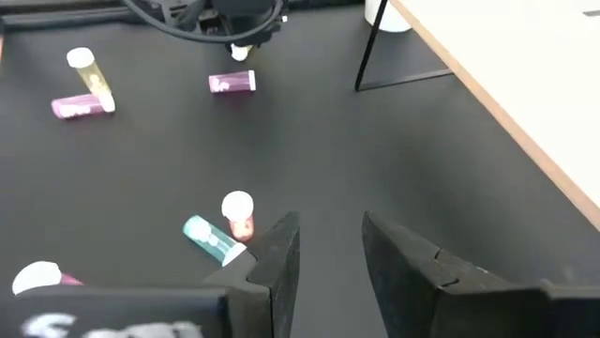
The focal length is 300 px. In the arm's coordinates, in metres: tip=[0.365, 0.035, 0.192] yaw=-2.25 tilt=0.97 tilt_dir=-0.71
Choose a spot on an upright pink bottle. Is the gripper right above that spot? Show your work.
Upright pink bottle: at (238, 215)
Spot straight below the gripper: (303, 319)
Error right in the picture: about -0.060 m
Error up in the picture: about 0.074 m
Picture right, in the arm's axes = (cos(yaw), sin(yaw)) = (cos(-2.25), sin(-2.25)) = (-0.628, -0.778)
Picture up, in the arm's axes = (-sin(yaw), cos(yaw)) = (0.778, -0.628)
Move = error right * picture right + error up * picture up = -0.060 * (-0.628, -0.778) + 0.074 * (0.778, -0.628) = (0.095, 0.000) m
Target = tip + move = (0.365, 0.035) + (0.095, 0.000) = (0.460, 0.035) m
Length of the move = sqrt(0.095^2 + 0.000^2) = 0.095 m
Lined up (within 0.02 m)? 0.095 >= 0.02, so no
